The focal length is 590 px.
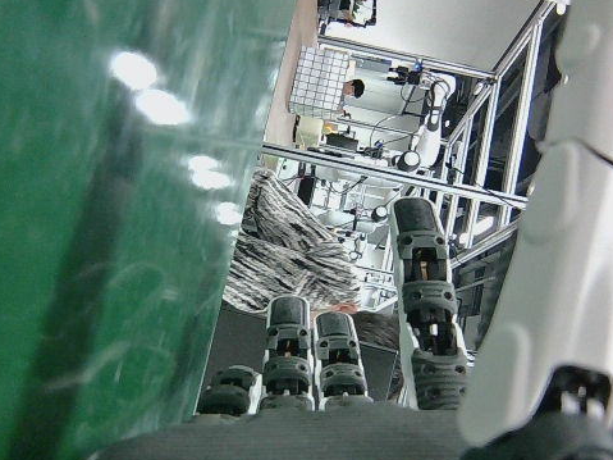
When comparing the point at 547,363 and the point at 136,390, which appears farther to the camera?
the point at 136,390

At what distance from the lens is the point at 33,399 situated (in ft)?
0.27

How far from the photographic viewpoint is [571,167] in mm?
74

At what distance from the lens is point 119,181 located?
98mm

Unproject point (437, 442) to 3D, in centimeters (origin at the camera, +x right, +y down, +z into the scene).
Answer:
(1.9, 3.0, 8.3)

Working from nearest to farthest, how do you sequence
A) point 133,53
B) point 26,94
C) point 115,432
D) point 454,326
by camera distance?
point 26,94 < point 133,53 < point 115,432 < point 454,326

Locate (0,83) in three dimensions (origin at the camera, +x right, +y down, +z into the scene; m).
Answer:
(-0.030, -0.014, 0.058)

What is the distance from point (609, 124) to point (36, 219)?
7.1cm

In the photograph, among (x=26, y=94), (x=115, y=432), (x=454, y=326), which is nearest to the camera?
(x=26, y=94)

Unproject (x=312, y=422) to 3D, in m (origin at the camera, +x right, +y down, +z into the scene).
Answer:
(0.001, 0.030, 0.091)

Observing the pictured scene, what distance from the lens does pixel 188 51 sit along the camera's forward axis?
125 mm

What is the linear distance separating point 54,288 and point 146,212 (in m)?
0.04

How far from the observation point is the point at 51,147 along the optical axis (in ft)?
0.24

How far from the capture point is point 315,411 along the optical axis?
0.10 metres

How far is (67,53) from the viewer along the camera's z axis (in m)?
0.07

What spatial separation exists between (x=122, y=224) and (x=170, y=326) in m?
0.09

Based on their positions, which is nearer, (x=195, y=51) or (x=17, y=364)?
(x=17, y=364)

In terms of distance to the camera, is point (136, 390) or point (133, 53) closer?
point (133, 53)

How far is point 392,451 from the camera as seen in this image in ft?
0.27

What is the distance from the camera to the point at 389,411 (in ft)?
0.31

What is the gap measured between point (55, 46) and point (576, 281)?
6.6 cm

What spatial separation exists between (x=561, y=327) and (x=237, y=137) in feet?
0.60

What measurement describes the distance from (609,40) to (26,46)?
0.07 meters
